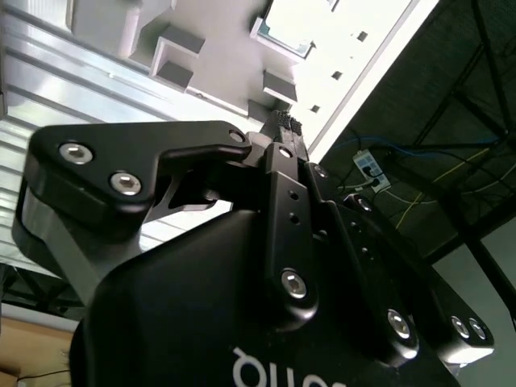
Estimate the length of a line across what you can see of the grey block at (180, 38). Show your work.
Real size ≈ 3.3 cm
Edge pixels: (163, 31), (201, 48)
Size in pixels = √((201 − 163)² + (48 − 31)²) = 42 px
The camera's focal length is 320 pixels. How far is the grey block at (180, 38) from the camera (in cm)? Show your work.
Distance from the camera = focal length × real size ÷ size in pixels = 320 × 3.3 ÷ 42 = 25.1 cm
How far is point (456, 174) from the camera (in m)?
1.363
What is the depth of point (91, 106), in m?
0.337
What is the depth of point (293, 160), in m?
0.130
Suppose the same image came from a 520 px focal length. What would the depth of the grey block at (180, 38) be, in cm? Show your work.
Distance from the camera = focal length × real size ÷ size in pixels = 520 × 3.3 ÷ 42 = 40.9 cm
